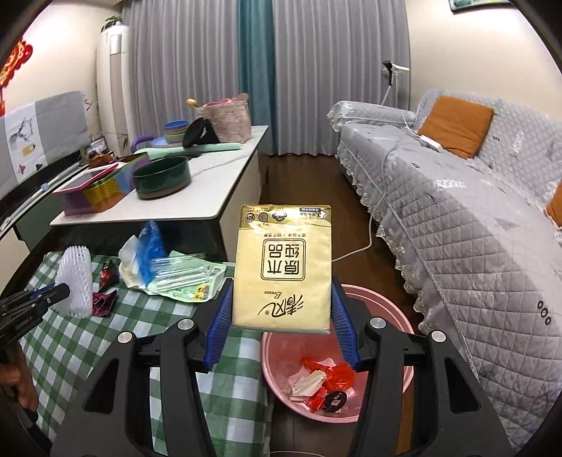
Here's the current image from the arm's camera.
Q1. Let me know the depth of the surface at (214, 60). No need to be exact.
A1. 152 cm.

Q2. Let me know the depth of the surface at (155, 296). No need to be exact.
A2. 32 cm.

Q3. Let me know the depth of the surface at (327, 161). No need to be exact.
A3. 194 cm.

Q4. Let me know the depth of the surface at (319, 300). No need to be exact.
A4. 10 cm.

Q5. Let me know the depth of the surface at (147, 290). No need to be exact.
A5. 32 cm.

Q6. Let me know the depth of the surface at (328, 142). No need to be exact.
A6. 202 cm.

